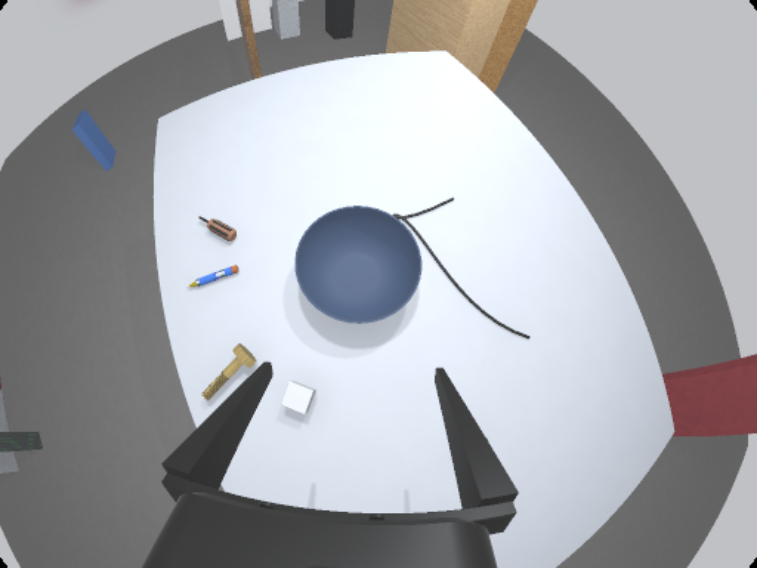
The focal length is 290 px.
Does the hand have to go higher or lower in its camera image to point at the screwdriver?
up
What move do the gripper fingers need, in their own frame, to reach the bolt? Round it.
left: 8 in, down: 5 in, forward: 7 in
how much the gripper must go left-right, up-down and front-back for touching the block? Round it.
left: 4 in, down: 6 in, forward: 7 in
